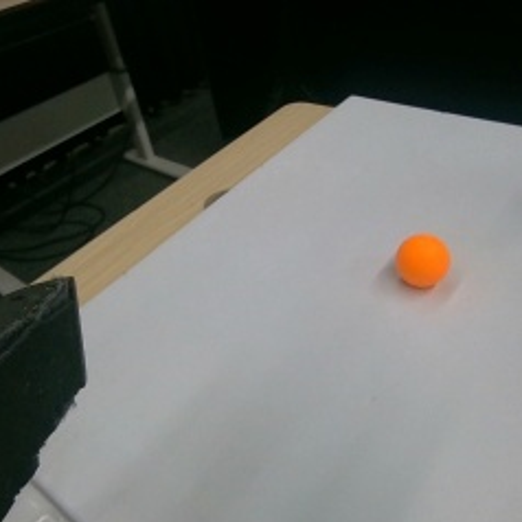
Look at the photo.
**Question:** will need to grip the ball, how wide is it
[centimetres]
**Answer:** 4.0cm

